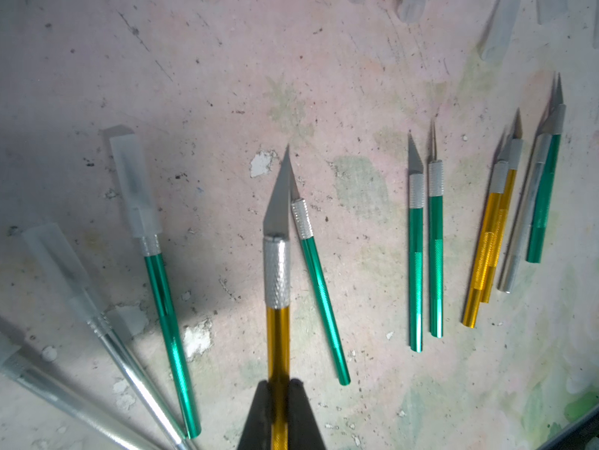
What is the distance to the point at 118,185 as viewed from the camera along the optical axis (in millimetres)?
106

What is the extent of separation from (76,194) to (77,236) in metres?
0.017

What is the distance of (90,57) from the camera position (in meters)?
0.099

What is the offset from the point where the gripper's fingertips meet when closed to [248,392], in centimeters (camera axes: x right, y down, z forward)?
(-2.2, 3.3, 4.5)

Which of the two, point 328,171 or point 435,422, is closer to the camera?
point 328,171

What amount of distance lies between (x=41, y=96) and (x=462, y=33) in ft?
0.736

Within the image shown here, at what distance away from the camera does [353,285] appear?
0.519ft

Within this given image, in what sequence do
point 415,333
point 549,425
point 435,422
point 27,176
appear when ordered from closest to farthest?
1. point 27,176
2. point 415,333
3. point 435,422
4. point 549,425

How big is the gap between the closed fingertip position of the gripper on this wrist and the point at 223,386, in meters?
0.059

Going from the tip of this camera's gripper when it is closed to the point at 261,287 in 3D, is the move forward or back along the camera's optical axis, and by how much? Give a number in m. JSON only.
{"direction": "forward", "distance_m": 0.043}

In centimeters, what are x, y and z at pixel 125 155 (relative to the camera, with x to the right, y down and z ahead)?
(-7.2, -2.7, 10.0)

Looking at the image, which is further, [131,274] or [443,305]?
[443,305]

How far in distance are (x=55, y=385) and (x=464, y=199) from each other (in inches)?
9.95

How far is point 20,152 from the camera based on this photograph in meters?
0.092

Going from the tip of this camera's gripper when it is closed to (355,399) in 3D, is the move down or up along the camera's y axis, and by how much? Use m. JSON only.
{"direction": "down", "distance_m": 0.054}

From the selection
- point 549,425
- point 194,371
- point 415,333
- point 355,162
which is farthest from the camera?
point 549,425

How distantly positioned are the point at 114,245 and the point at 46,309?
37mm

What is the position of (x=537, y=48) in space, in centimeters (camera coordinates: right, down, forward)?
(16.5, -11.5, 19.8)

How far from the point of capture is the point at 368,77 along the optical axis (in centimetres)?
14.9

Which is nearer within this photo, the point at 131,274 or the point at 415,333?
the point at 131,274

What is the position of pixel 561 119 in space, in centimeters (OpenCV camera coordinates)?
(19.0, -7.1, 20.5)

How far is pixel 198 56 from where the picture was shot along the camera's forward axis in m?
0.115

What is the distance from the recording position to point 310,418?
7.1 centimetres

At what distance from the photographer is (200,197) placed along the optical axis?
0.393 ft

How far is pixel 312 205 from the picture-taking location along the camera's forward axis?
0.470 feet

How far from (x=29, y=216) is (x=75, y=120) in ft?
0.136

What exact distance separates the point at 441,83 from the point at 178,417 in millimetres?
237
